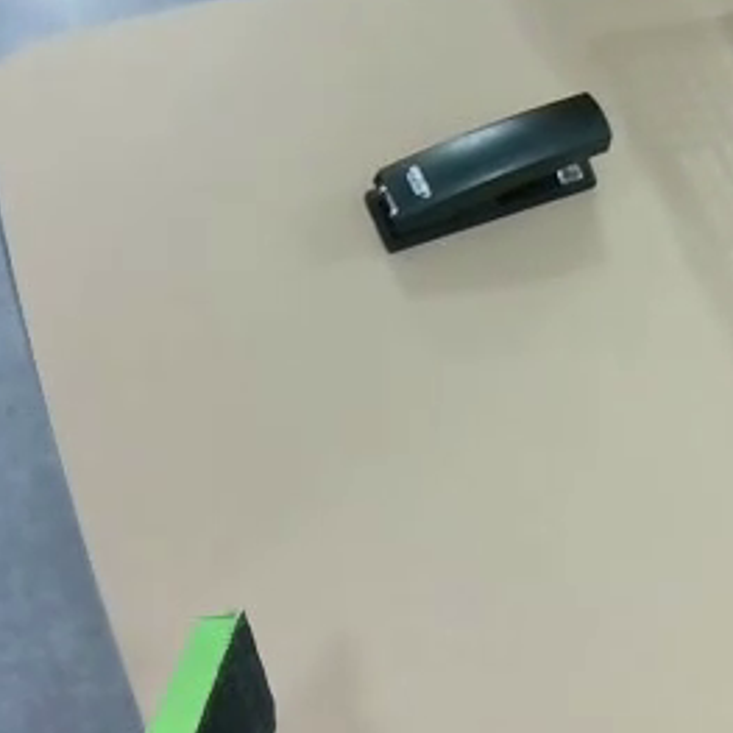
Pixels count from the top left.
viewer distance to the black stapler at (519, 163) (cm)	46.2
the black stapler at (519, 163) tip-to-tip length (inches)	4.6
